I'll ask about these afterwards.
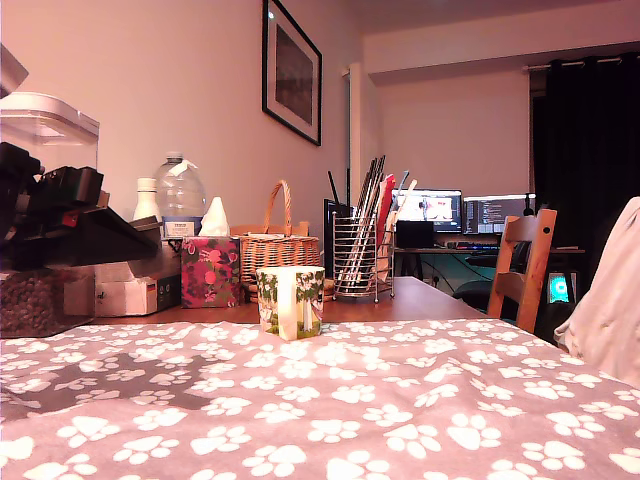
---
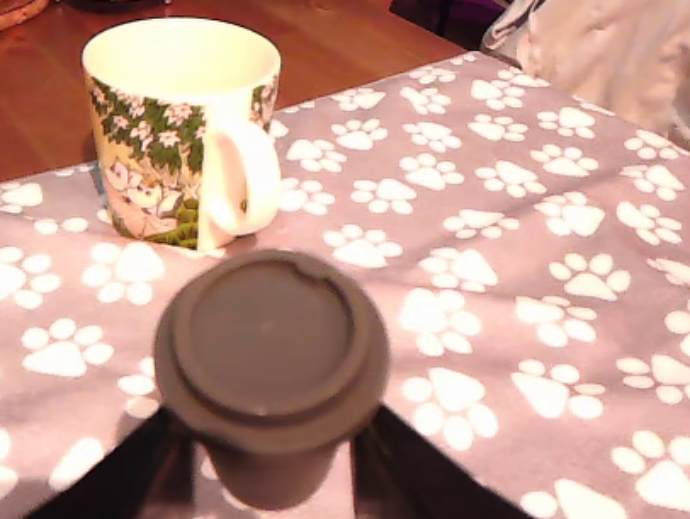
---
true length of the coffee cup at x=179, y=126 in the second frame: 0.11 meters.
